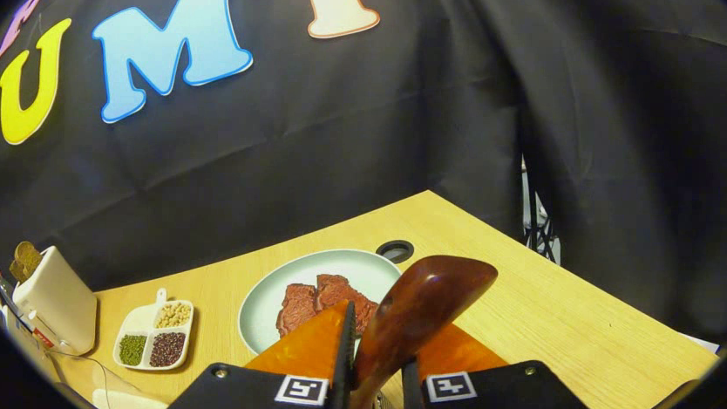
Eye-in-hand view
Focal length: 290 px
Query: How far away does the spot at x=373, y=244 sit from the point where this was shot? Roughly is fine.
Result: ~41 centimeters
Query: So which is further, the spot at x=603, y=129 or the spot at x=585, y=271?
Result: The spot at x=585, y=271
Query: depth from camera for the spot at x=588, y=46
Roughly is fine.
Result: ~32 centimeters
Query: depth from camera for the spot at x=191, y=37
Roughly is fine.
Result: ~37 centimeters
